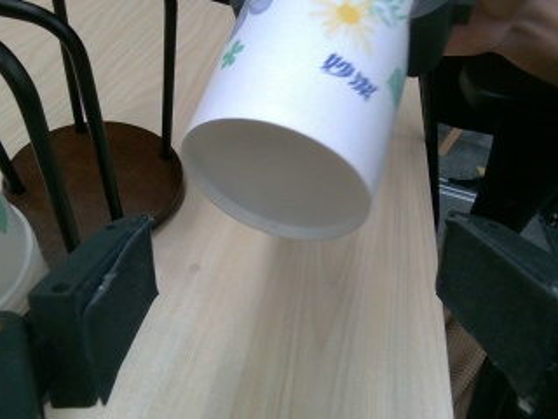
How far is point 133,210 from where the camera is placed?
0.731 ft

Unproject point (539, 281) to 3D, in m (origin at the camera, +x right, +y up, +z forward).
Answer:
(0.045, -0.012, 0.067)

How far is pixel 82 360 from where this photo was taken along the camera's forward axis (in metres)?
0.064

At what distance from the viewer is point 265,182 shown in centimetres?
10.4

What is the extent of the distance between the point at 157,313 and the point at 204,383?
0.043m

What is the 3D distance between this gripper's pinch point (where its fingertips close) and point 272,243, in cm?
12.8

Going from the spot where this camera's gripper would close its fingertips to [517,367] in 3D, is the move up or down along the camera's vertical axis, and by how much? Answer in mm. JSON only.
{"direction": "down", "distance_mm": 22}

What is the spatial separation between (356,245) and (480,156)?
1.485m

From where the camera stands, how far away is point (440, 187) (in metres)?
1.325

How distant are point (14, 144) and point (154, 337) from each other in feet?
0.583

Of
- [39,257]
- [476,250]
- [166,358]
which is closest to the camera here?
[476,250]

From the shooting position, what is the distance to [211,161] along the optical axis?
10.3 cm

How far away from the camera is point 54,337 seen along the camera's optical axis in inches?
2.46

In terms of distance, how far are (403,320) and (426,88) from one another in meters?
0.278

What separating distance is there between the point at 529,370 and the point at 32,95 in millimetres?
146

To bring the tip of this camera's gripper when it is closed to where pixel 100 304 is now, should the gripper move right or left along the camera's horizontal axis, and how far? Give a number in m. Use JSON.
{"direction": "left", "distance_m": 0.036}

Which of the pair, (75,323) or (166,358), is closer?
(75,323)

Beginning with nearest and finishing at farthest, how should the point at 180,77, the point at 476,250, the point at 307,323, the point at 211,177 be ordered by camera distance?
the point at 476,250, the point at 211,177, the point at 307,323, the point at 180,77

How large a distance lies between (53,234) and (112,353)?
0.517 ft

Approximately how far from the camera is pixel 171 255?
22.0 centimetres

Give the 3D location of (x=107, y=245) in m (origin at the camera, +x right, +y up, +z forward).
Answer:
(-0.036, -0.008, 0.078)

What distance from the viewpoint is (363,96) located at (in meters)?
0.095

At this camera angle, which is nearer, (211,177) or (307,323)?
(211,177)

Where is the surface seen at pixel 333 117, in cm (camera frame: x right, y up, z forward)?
(1.3, 2.2, 9.0)

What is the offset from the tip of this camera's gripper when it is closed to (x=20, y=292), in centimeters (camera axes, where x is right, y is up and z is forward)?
(-10.0, -2.3, 2.1)

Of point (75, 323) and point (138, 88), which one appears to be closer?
point (75, 323)

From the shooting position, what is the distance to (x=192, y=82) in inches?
13.70
